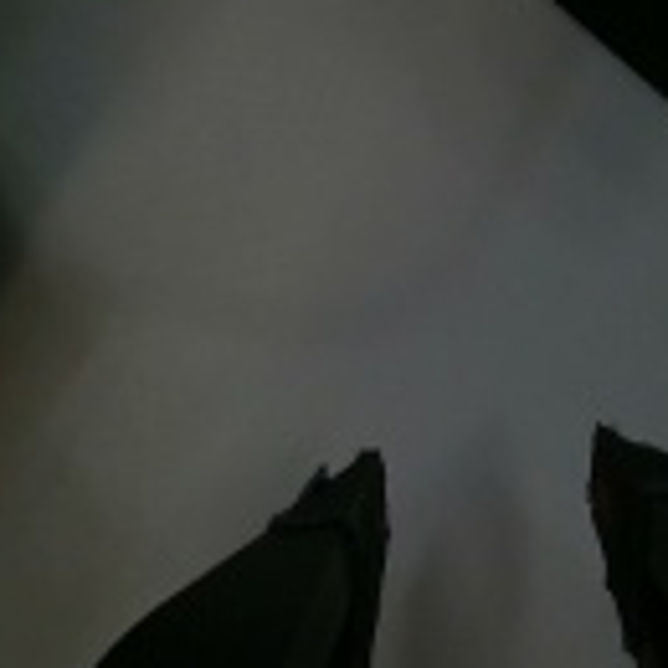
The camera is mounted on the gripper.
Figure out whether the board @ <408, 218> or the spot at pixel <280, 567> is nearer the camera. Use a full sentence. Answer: Comparing the spot at pixel <280, 567> and the board @ <408, 218>, the smaller distance from the camera belongs to the spot at pixel <280, 567>.
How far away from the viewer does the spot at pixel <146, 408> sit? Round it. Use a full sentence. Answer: The spot at pixel <146, 408> appears at a camera distance of 0.18 metres.
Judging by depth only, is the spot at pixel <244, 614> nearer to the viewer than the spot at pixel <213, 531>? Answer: Yes
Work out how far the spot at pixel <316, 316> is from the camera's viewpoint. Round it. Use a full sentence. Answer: The distance between the lens and the spot at pixel <316, 316> is 0.18 metres.
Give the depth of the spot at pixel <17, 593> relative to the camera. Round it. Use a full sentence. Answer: The camera is separated from the spot at pixel <17, 593> by 0.18 metres.
